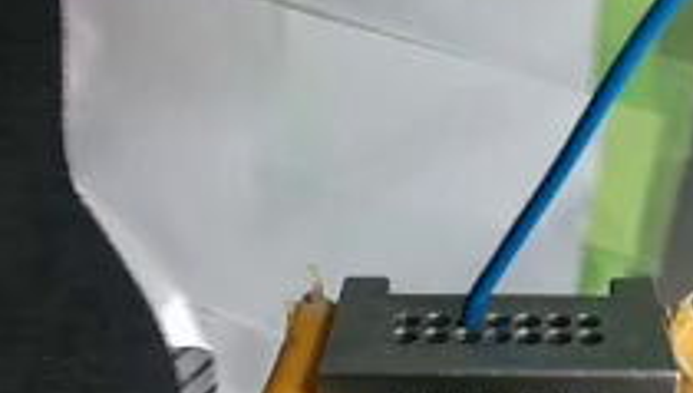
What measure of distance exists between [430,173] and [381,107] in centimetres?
4.4

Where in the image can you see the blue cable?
(638, 57)

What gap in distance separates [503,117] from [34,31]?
295 millimetres

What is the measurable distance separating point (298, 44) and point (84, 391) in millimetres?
295

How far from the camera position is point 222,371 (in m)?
0.744

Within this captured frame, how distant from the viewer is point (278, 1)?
0.533 m

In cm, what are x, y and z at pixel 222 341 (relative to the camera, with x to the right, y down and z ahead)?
(-8.7, 10.3, 72.5)

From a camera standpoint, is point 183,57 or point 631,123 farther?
point 183,57

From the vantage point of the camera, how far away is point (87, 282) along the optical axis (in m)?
0.697

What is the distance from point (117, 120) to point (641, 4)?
0.352 m

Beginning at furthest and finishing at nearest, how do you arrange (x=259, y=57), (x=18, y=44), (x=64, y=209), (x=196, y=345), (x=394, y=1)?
1. (x=196, y=345)
2. (x=64, y=209)
3. (x=18, y=44)
4. (x=259, y=57)
5. (x=394, y=1)

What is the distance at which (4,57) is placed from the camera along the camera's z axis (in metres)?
0.610

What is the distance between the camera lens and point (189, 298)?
715 millimetres

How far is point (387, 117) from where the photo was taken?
1.737 feet

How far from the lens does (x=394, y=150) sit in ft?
1.764

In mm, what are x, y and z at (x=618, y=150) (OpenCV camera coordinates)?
(129, -22, 462)

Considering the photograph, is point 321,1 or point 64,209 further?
point 64,209

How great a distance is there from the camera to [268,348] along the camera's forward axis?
69.7 cm

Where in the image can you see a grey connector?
(499, 361)
